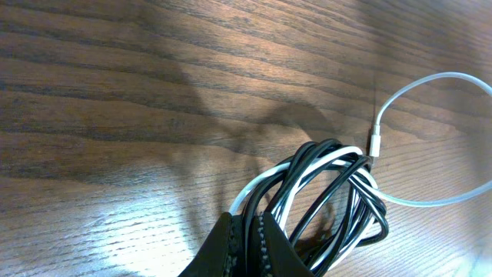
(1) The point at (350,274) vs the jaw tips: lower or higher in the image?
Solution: lower
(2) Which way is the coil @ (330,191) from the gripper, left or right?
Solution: right
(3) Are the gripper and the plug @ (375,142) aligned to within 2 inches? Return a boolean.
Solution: false
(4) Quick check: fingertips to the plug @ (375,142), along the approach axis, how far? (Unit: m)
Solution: 0.106 metres
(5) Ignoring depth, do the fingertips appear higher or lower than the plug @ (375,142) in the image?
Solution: lower
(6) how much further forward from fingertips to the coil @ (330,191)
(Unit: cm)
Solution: 4.1 centimetres
